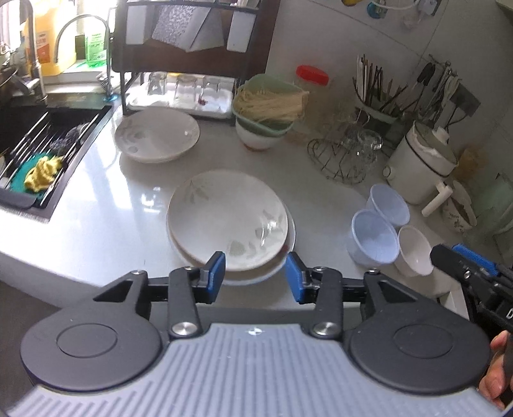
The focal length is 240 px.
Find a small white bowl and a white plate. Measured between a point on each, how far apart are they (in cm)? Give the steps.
Small white bowl: at (257, 142), depth ≈ 49.3 cm
White plate: at (225, 210), depth ≈ 41.2 cm
Gap across the image ≈ 14.9 cm
Depth gap = 49.3 − 41.2 = 8.1 cm
Straight-line distance = √(gap across the image² + depth gap²) = √(14.9² + 8.1²) = 17.0 cm
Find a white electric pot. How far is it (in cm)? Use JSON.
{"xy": [423, 159], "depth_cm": 49.0}
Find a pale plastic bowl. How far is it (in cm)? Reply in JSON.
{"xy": [416, 257], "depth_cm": 44.9}
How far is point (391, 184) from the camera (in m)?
0.59
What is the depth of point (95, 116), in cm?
50.9
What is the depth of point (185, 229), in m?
0.36
